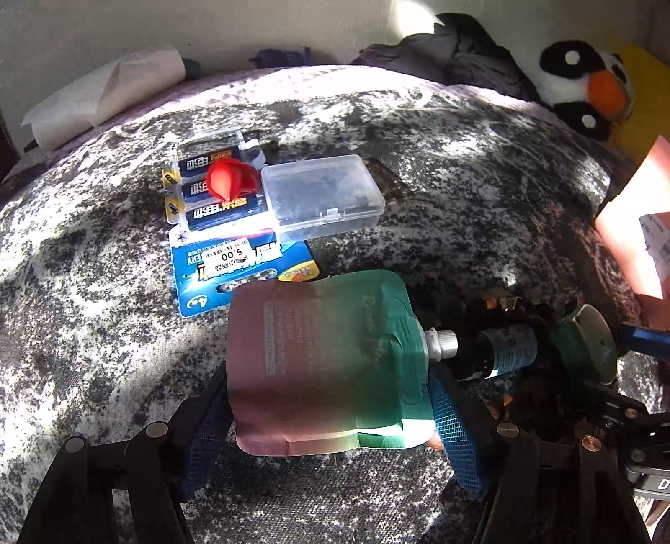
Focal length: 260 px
Tell me how far into the scene the point at pixel [105, 96] sits, measured from the camera.
=> Around 24.3 centimeters.
How far from the camera would you say the battery pack at pixel [222, 209] is?
=> Around 17.4 centimeters.
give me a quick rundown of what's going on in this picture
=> a two-fingered gripper is positioned around a pouch with a spout, over a mottled black and white fabric surface. behind the pouch are a battery package, a small red item and a clear plastic box, with a small dark bottle off to the right. a plush toy and some dark fabric sit near the wall at the back, and patches of sunlight fall across the scene.
Depth estimate for the red cap at pixel [228, 180], please.
=> Around 17.0 centimeters.
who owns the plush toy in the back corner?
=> can't tell from a photo
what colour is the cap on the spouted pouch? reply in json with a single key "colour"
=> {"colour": "white"}
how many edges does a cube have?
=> a cube has 12 edges.
